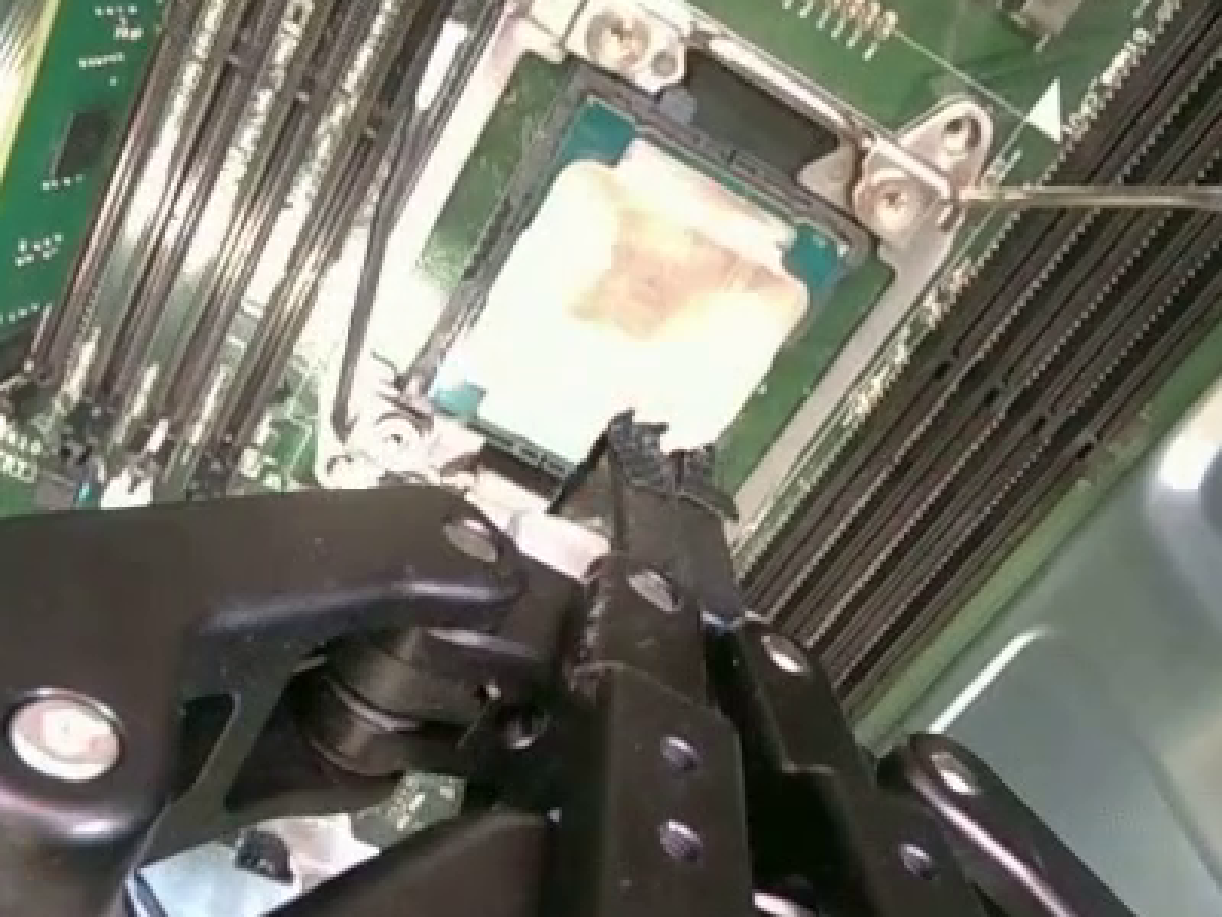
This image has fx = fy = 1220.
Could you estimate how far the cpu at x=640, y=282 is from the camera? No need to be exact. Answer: 0.18 metres.
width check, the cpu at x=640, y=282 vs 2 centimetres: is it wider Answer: Yes.
